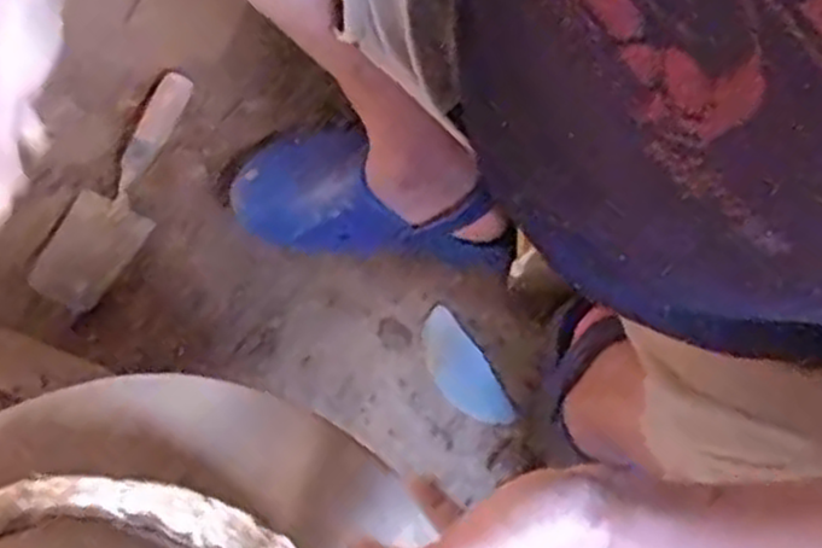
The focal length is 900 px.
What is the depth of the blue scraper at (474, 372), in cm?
81.2
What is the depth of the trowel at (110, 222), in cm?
85.0
